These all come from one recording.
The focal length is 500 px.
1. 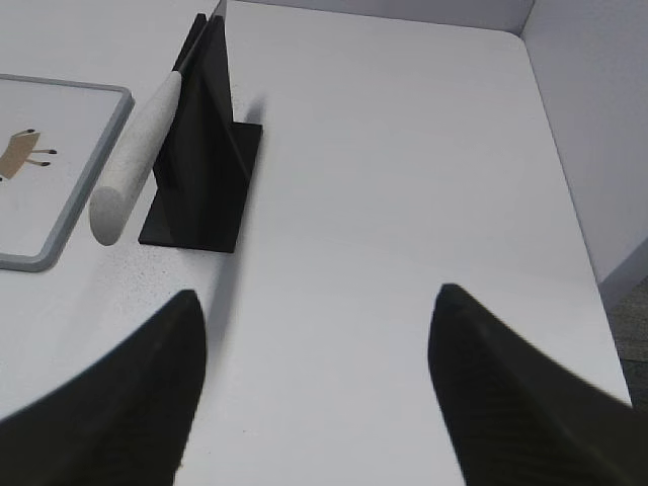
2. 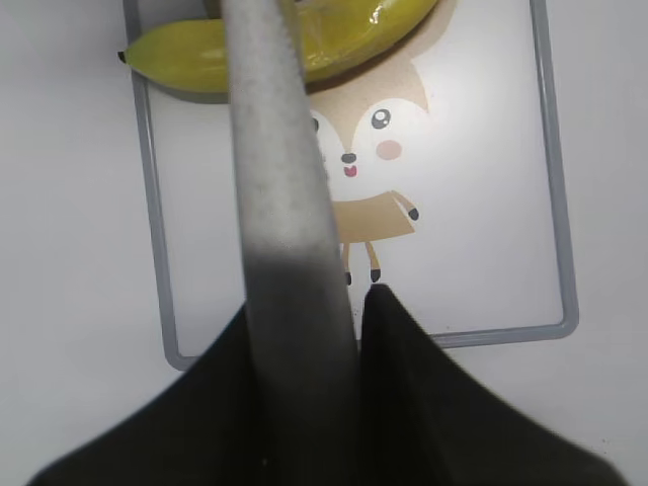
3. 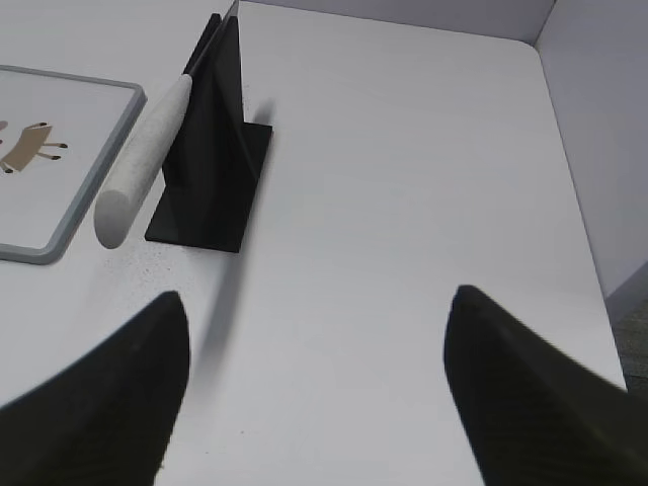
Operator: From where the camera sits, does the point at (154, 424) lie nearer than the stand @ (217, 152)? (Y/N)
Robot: Y
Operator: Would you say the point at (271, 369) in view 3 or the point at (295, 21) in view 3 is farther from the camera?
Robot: the point at (295, 21) in view 3
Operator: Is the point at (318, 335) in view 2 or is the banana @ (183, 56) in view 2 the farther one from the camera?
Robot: the banana @ (183, 56) in view 2
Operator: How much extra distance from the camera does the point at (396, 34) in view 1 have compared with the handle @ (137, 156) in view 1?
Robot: 0.339 metres
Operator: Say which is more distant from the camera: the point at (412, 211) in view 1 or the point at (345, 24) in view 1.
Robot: the point at (345, 24) in view 1
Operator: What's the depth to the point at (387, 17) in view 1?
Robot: 0.634 metres
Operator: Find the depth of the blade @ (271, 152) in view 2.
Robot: 0.082 metres
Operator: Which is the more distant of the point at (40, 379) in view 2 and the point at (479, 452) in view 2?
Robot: the point at (40, 379) in view 2
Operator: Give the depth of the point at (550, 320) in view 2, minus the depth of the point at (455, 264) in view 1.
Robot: -0.151 metres
